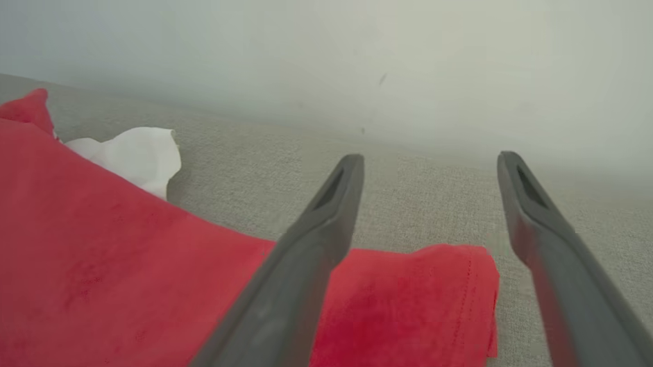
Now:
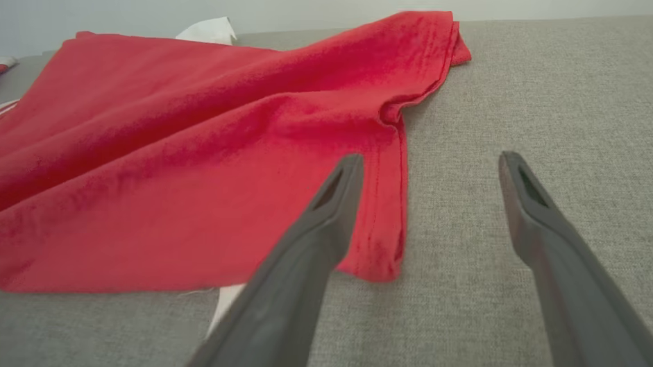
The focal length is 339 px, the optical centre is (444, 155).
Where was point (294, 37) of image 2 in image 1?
[276, 191]
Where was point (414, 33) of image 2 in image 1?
[437, 302]
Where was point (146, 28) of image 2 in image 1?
[119, 76]
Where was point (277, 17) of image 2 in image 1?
[272, 95]
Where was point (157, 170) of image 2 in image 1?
out of view
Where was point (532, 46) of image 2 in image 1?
hidden
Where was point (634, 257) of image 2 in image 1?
out of view
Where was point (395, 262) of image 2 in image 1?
out of view
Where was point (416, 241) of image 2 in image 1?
out of view
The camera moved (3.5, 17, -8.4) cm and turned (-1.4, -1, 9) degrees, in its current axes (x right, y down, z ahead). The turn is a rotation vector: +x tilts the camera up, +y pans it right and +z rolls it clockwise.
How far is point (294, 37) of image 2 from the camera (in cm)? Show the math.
Match in image 1: (276, 191)
Lens distortion: small
Corrected for the turn = (276, 191) rotated by (1.4, 1, -9) degrees = (291, 207)
Disparity in y = 207 - 37 = 170 px
Pixels from centre = 207 - 155 = 52 px
Depth = (focal length · move down - pixels from centre · move ahead) / disparity = (339 · 17 - 52 · (-8.4)) / 170 = (5763 - (-436.8)) / 170 = 6199.8 / 170 = 36.5 cm
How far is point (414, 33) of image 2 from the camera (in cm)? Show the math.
Match in image 1: (437, 302)
Lens distortion: small
Corrected for the turn = (437, 302) rotated by (1.4, 1, -9) degrees = (465, 291)
Disparity in y = 291 - 33 = 258 px
Pixels from centre = 291 - 155 = 136 px
Depth = (focal length · move down - pixels from centre · move ahead) / disparity = (339 · 17 - 136 · (-8.4)) / 258 = (5763 - (-1142.4)) / 258 = 6905.4 / 258 = 26.8 cm
